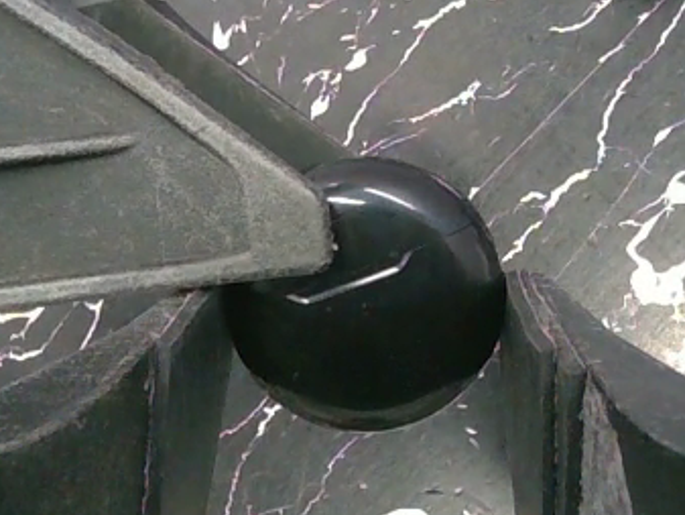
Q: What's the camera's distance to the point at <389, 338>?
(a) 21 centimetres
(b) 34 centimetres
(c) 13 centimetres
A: c
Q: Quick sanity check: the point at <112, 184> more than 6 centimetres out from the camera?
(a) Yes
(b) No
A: a
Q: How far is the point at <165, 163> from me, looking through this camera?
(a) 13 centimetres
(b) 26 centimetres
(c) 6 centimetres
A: a
